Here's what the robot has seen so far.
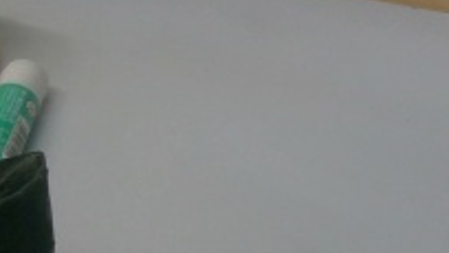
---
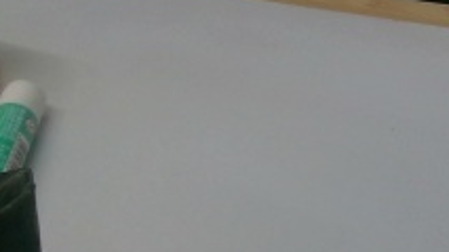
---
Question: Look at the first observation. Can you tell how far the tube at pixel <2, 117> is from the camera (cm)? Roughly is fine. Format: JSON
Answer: {"result_cm": 24}

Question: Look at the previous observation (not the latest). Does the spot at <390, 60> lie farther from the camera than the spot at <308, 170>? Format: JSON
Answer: {"result": true}

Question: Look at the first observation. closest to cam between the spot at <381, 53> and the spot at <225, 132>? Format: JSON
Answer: {"result": "spot at <225, 132>"}

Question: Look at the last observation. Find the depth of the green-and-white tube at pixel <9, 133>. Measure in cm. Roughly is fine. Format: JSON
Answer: {"result_cm": 24}

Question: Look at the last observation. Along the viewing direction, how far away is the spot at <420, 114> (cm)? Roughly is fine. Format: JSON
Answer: {"result_cm": 27}

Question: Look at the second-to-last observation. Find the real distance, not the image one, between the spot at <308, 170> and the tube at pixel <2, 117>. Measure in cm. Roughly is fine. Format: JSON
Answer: {"result_cm": 15}

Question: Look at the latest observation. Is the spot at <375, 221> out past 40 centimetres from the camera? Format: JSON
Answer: {"result": false}

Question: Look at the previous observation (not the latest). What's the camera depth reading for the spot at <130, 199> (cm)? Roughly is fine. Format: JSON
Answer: {"result_cm": 22}

